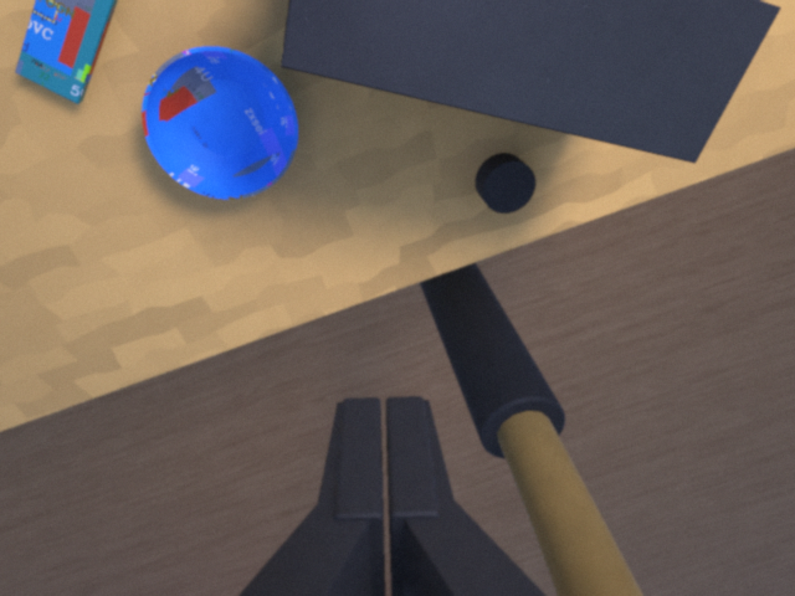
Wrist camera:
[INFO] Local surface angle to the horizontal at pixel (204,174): 49°
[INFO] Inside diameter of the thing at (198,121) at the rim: 90 millimeters
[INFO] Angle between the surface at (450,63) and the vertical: 90°
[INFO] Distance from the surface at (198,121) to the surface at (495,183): 211 millimeters
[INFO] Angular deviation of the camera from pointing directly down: 34°
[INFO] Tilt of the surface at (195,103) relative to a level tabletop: 1°
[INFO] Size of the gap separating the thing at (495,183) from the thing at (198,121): 138 millimeters
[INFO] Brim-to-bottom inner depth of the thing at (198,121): 24 millimeters
